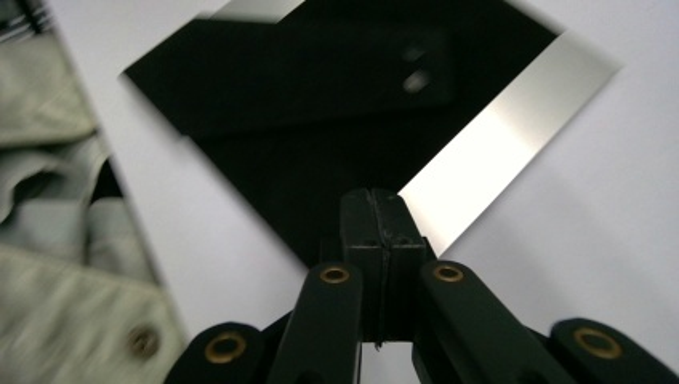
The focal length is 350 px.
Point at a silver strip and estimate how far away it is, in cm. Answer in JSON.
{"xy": [511, 112], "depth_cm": 15.4}
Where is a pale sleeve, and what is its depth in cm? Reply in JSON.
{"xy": [56, 223], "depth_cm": 18.3}
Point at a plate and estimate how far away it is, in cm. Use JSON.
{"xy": [511, 140], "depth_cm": 15.0}
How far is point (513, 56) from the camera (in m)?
0.161
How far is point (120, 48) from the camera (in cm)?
17.7
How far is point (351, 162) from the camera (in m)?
0.146
